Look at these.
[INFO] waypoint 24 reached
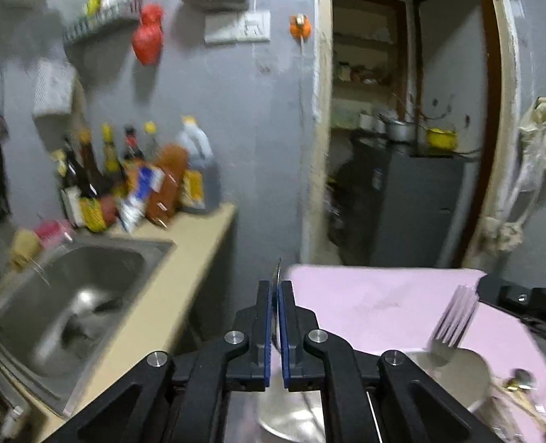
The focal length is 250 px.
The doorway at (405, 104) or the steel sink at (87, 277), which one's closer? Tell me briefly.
It looks like the steel sink is nearer.
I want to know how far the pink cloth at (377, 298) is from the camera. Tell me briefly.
14.4 inches or so.
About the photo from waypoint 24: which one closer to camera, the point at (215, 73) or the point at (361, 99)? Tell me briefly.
The point at (215, 73).
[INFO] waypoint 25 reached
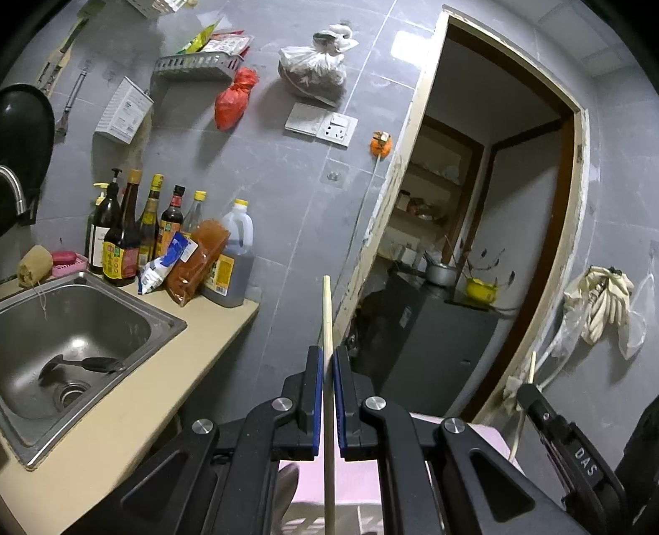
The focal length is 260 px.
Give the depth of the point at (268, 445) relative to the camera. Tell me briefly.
That's 2.3 inches.
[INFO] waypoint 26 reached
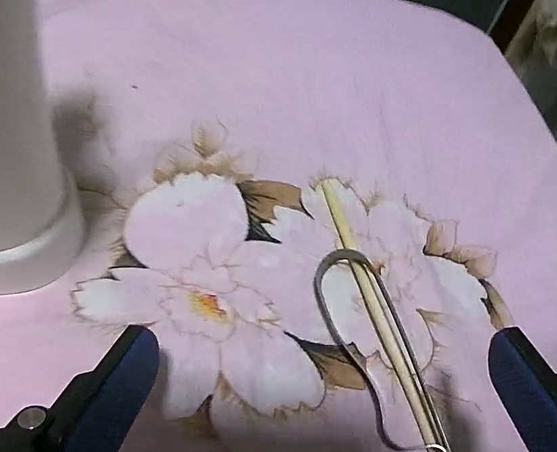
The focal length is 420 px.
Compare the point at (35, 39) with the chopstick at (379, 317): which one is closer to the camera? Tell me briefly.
The point at (35, 39) is nearer the lens.
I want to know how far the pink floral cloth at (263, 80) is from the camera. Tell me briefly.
Roughly 9.1 inches from the viewpoint.
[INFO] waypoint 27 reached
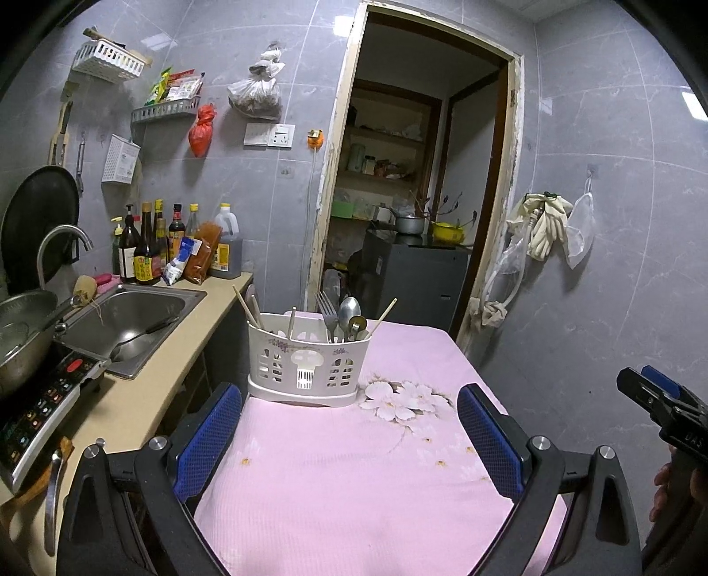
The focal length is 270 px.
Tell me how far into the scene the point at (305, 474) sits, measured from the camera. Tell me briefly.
Somewhere near 11.8 inches.
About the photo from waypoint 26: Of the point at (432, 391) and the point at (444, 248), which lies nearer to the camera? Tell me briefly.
The point at (432, 391).
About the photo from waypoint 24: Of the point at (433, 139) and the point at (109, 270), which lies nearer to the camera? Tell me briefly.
The point at (109, 270), I think.
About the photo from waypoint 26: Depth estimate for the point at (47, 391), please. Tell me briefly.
That's 4.7 inches.
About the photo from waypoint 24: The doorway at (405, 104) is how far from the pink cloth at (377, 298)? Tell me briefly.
~70.3 inches
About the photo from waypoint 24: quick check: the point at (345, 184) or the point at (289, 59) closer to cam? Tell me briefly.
The point at (289, 59) is nearer.
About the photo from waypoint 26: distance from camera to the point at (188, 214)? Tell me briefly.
Around 6.7 inches.
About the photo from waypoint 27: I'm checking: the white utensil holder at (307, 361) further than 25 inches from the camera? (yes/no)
no
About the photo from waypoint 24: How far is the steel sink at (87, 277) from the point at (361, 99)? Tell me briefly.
About 80.0 inches, straight-line.
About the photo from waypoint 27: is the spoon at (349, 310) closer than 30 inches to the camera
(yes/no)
yes
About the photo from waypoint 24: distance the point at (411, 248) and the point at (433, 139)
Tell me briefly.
It's about 23.3 inches.
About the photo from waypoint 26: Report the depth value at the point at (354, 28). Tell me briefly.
Around 11.6 inches.
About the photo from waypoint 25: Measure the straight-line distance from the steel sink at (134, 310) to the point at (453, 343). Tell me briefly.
48.2 inches
